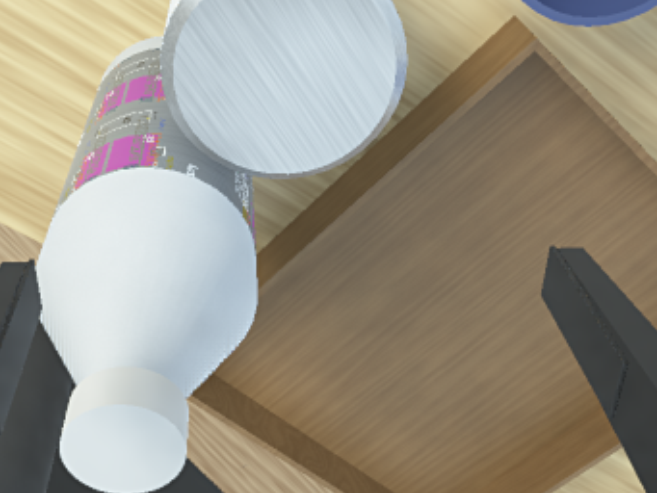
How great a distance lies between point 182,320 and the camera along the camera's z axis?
21.8 cm

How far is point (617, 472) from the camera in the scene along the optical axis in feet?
1.709

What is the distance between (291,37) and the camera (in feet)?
0.785

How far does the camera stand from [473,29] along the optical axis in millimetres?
359

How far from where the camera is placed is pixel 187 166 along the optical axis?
0.831ft

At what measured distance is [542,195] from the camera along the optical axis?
1.328 ft

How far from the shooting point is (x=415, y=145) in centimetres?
35.5

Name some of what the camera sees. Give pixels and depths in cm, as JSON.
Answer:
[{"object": "bottle", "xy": [143, 280], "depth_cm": 21.8}, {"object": "can", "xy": [280, 35], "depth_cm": 23.9}, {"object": "tray", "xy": [453, 312], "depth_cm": 43.9}]

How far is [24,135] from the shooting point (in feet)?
1.193
